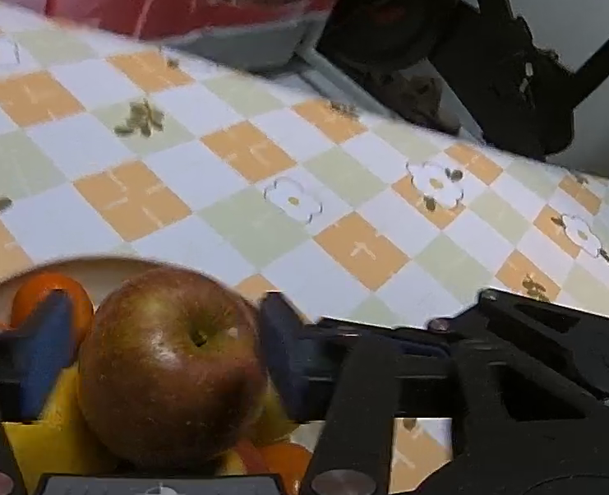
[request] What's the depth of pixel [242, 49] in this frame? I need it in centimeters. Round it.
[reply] 124 centimeters
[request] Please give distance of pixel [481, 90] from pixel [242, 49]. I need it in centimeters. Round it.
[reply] 58 centimeters
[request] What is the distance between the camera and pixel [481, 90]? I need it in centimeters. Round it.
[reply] 140 centimeters
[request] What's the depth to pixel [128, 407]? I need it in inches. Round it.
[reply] 6 inches
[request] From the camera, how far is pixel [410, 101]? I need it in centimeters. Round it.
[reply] 156 centimeters
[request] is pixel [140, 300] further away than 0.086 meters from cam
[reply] yes
